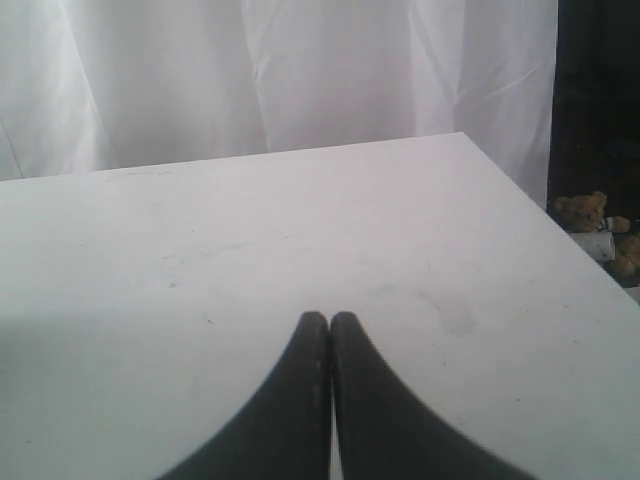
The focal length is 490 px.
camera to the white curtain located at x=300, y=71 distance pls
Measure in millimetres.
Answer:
~754 millimetres
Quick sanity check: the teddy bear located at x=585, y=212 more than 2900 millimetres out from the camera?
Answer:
no
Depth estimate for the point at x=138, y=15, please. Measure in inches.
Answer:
~27.3 inches
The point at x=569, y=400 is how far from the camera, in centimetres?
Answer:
~32.2 centimetres
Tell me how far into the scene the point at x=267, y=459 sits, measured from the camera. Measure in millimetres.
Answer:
~63 millimetres
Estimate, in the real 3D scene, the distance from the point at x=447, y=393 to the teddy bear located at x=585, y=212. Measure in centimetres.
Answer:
~159.4 centimetres
